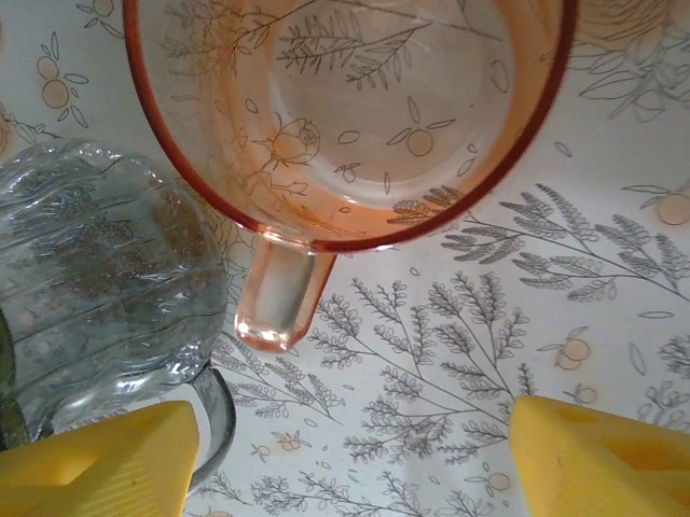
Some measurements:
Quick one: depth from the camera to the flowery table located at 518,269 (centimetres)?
The depth is 15.7 cm.
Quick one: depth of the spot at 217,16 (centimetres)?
The depth is 15.1 cm.
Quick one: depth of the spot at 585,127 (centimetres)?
The depth is 14.1 cm.
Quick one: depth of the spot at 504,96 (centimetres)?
The depth is 14.3 cm.
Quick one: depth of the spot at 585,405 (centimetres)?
The depth is 16.6 cm.
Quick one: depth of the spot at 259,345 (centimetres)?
The depth is 10.6 cm.
